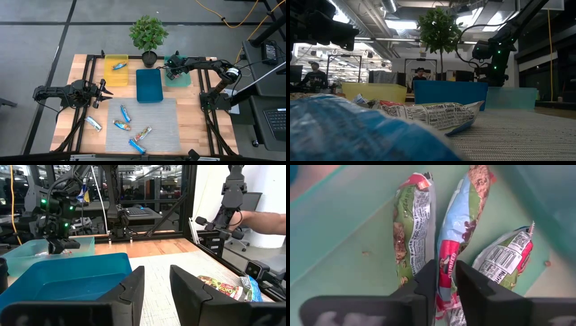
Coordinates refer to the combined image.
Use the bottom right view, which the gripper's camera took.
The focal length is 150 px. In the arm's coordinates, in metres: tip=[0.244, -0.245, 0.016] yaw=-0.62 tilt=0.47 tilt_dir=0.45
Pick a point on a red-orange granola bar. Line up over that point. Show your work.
Red-orange granola bar: pixel (456, 250)
Spot straight below the gripper: (446, 269)
Error right in the image: about 0.002 m
Error up in the image: about 0.015 m
Image right, in the arm's axes = (cos(yaw), sin(yaw)) = (cos(-0.62), sin(-0.62)) = (0.814, -0.581)
Image up, in the arm's axes = (-sin(yaw), cos(yaw)) = (0.581, 0.814)
Move = error right * image right + error up * image up = 0.002 * (0.814, -0.581) + 0.015 * (0.581, 0.814) = (0.010, 0.011) m
New position = tip + move = (0.244, -0.245) + (0.010, 0.011) = (0.254, -0.234) m
Length of the move = sqrt(0.010^2 + 0.011^2) = 0.015 m
Lined up before the move (within 0.02 m)? 0.015 < 0.02, so yes
